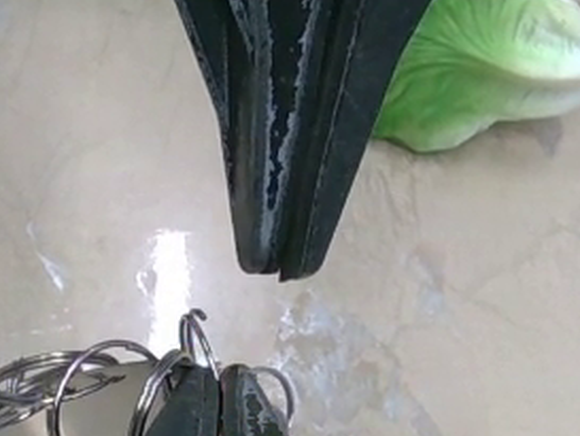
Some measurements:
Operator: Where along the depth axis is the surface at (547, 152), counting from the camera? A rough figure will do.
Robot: Roughly 61 cm.
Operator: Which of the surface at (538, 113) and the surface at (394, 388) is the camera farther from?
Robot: The surface at (538, 113).
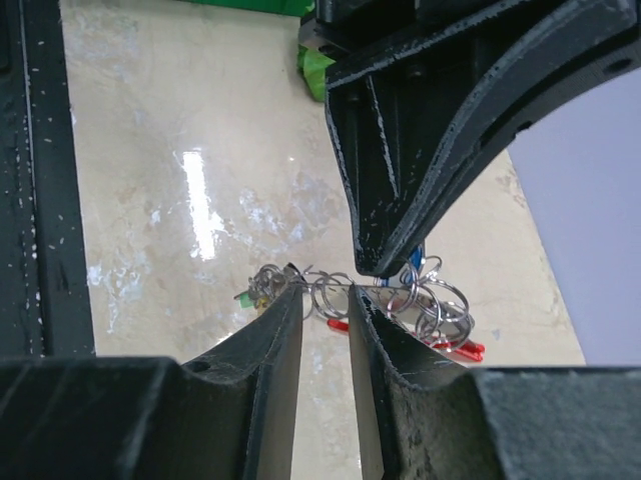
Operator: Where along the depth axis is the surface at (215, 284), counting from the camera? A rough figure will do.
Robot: Roughly 45 cm.
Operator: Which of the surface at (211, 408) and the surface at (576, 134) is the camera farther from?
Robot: The surface at (576, 134).
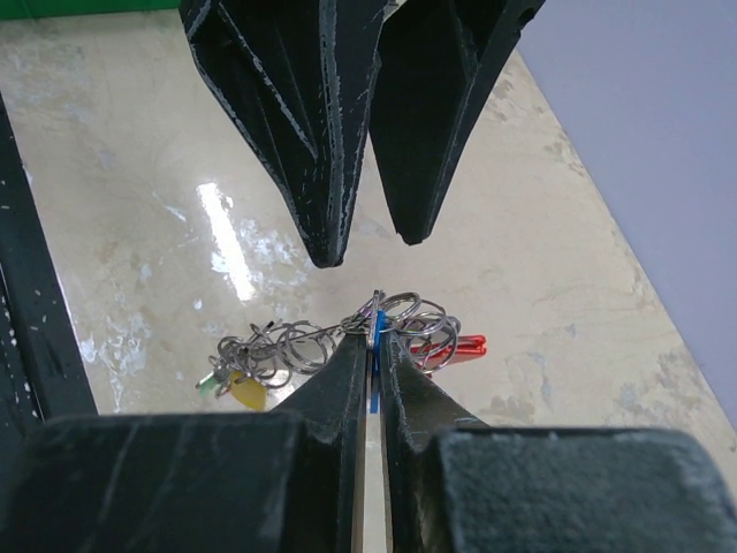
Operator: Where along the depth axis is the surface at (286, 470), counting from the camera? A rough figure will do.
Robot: Roughly 4 cm.
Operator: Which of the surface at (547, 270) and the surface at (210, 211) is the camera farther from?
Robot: The surface at (547, 270).
